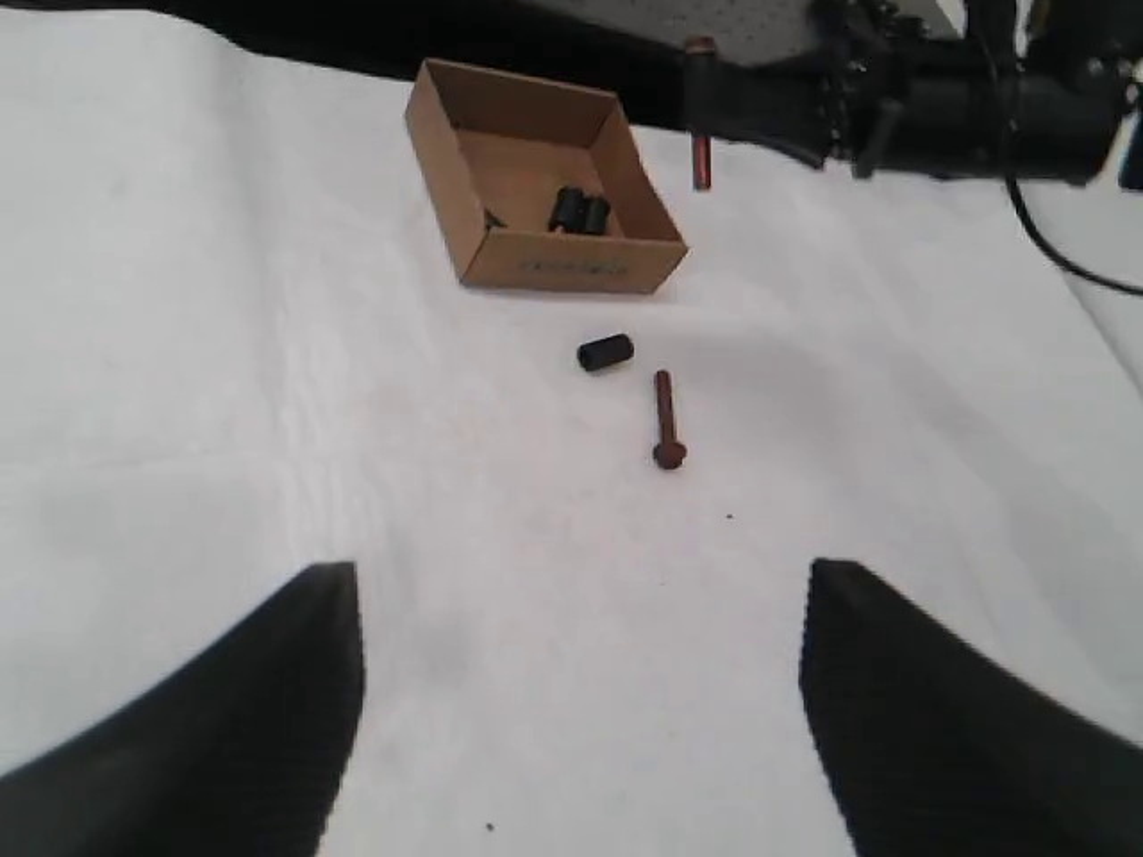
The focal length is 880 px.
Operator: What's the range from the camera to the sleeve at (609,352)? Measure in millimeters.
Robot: 561 millimeters, roughly.
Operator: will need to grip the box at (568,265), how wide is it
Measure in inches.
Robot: 6.5 inches, roughly.
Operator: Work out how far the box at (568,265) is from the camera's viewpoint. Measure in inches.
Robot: About 22.3 inches.
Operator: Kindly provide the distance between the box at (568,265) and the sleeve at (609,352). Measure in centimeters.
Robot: About 6.3 centimeters apart.
